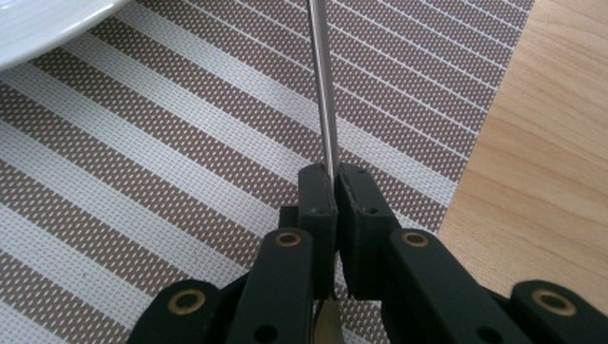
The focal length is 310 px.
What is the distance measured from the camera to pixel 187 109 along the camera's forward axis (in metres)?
0.121

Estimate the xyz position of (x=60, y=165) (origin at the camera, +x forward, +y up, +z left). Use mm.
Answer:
(110, 2, 87)

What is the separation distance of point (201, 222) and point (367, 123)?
7.5 cm

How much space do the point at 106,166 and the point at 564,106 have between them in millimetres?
194

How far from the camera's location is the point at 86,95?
0.388 ft

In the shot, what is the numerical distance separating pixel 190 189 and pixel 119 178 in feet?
0.083

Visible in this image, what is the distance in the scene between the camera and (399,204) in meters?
0.120

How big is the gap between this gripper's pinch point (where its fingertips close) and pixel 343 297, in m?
0.037

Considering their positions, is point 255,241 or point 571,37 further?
point 571,37

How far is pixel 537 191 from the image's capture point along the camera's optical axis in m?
0.128

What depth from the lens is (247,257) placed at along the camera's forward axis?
109 millimetres

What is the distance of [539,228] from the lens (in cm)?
12.4

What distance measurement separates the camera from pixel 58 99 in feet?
0.383

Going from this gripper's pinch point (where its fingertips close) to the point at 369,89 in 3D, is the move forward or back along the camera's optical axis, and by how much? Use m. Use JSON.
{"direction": "forward", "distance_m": 0.020}

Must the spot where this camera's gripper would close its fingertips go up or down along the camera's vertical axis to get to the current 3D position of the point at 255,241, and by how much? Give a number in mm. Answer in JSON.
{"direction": "down", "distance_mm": 18}

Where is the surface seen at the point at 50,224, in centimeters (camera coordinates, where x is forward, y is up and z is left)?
(10.5, -1.8, 8.6)

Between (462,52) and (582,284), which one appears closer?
(582,284)

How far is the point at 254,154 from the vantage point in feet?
0.391

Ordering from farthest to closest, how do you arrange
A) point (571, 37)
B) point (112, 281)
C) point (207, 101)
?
point (571, 37)
point (207, 101)
point (112, 281)

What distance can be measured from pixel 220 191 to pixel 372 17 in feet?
0.338

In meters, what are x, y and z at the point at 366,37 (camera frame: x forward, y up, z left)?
(0.139, 0.060, -0.028)

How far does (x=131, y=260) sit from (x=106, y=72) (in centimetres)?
7.4

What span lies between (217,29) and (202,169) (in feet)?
0.204

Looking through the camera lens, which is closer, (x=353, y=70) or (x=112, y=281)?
(x=112, y=281)

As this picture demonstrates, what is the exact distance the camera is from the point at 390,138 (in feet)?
0.416

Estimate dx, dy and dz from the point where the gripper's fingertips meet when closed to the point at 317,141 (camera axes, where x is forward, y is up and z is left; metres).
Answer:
(0.011, 0.019, 0.003)

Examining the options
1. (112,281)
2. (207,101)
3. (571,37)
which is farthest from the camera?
(571,37)
